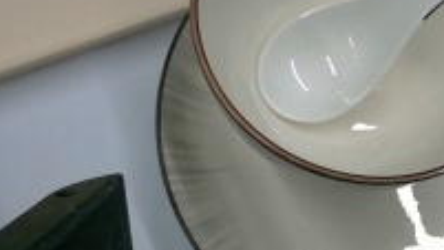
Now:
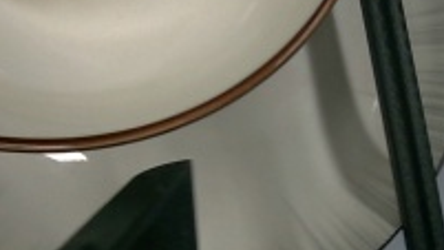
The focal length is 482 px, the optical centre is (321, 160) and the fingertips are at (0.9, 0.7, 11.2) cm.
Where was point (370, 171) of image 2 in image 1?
out of view
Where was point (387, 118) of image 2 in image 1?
out of view
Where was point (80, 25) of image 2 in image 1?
[339, 138]
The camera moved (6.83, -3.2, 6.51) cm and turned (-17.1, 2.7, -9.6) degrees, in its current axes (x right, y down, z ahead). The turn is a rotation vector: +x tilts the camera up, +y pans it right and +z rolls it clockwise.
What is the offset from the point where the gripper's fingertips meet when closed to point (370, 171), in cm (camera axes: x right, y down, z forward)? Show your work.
In image 1: out of view, so can't triangulate
Estimated depth ≈ 15.7 cm
Right of the camera = (x - centre x) × depth / focal length = (370 - 321) × 15.7 / 482 = 1.6 cm
Down from the camera = (y - centre y) × depth / focal length = (171 - 160) × 15.7 / 482 = 0.4 cm
From the fingertips = (right, down, depth) - fingertips = (1.6, 0.4, 15.7) - (0.9, 0.7, 11.2) = (0.7, -0.3, 4.5) cm
Between the fingers? no
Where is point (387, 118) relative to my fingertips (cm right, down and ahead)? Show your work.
In image 1: out of view, so can't triangulate
Estimated depth ≈ 14.0 cm
Right of the camera = (x - centre x) × depth / focal length = (387 - 321) × 14.0 / 482 = 1.9 cm
Down from the camera = (y - centre y) × depth / focal length = (118 - 160) × 14.0 / 482 = -1.2 cm
From the fingertips = (right, down, depth) - fingertips = (1.9, -1.2, 14.0) - (0.9, 0.7, 11.2) = (1.0, -1.9, 2.8) cm
Between the fingers? no
